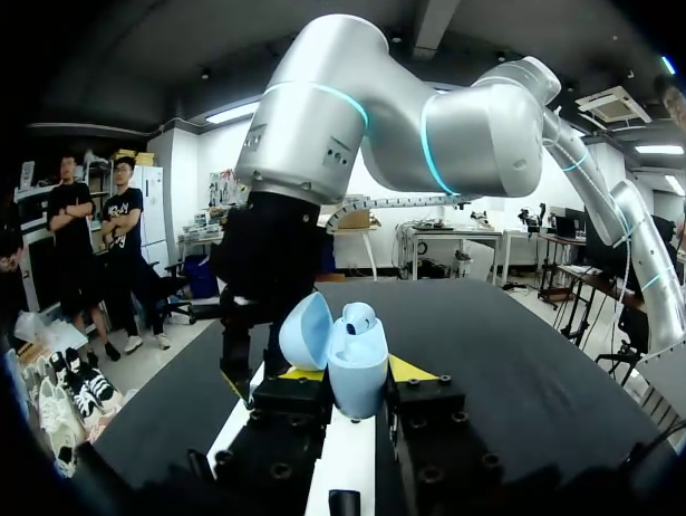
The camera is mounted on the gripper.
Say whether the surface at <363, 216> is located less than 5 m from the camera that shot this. yes
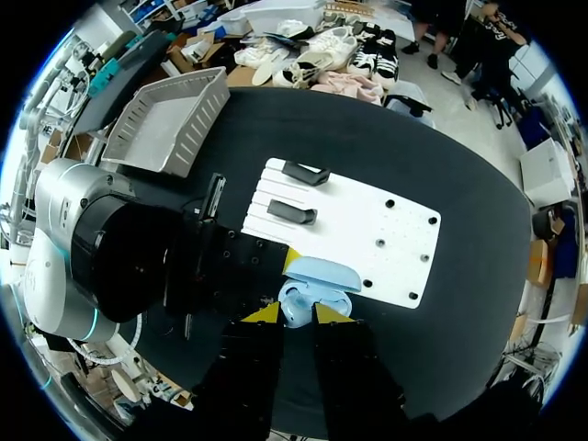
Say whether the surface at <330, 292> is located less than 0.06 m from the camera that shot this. no
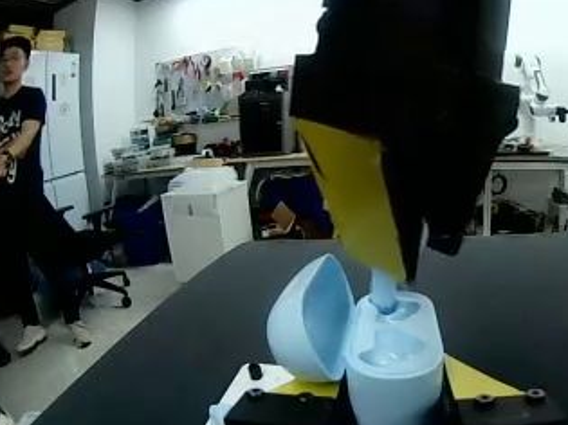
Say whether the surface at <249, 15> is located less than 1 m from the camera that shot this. no
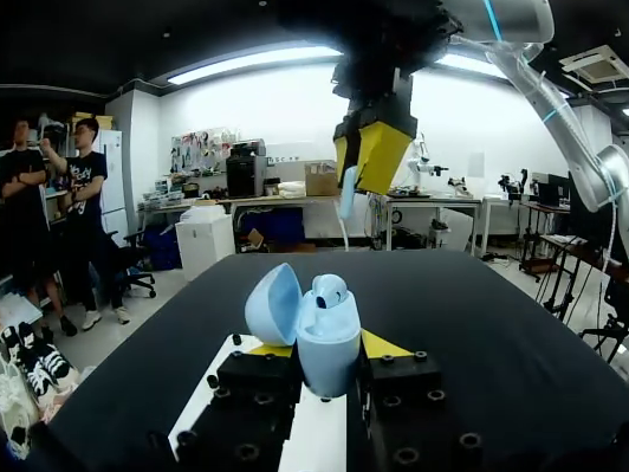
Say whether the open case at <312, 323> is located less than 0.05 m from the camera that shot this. no
